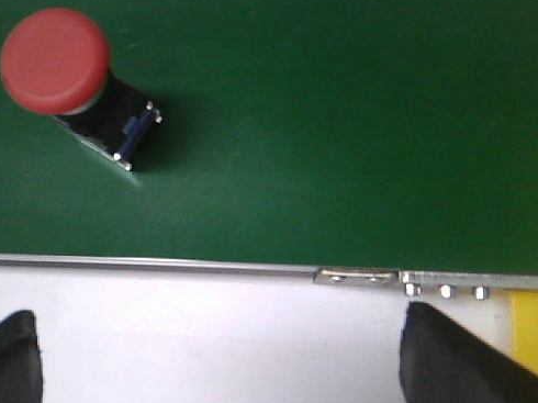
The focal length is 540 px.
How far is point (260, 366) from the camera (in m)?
0.291
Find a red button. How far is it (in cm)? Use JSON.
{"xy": [54, 58], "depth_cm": 17.3}
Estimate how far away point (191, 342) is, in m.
0.298
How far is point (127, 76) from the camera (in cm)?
26.0
